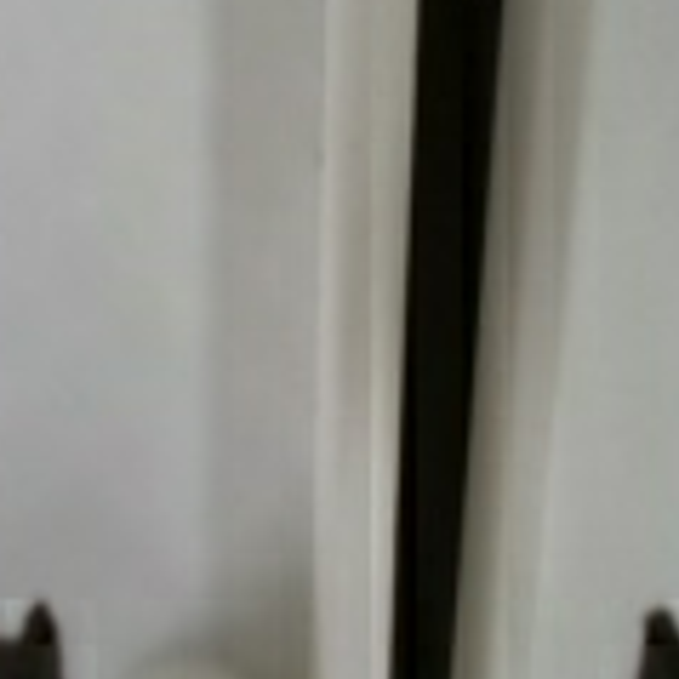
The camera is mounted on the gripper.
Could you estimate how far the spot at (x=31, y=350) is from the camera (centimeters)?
~12.1cm

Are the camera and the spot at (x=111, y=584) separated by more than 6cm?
yes

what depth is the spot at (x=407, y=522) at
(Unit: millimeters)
~130mm

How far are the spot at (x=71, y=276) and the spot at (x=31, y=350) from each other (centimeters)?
~0.8cm

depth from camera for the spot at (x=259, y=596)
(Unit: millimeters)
~133mm

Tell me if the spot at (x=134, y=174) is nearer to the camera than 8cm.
no

